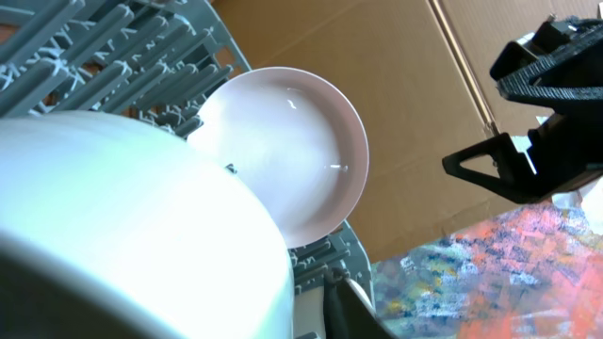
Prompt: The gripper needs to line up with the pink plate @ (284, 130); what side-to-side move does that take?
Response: Looks like 2.0 centimetres left.

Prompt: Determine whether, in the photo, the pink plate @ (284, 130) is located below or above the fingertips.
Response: In the photo, the pink plate @ (284, 130) is above the fingertips.

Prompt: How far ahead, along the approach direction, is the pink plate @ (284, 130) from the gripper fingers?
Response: The pink plate @ (284, 130): 24.3 centimetres.

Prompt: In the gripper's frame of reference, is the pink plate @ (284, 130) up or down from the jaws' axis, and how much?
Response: Shift 3.4 centimetres down.

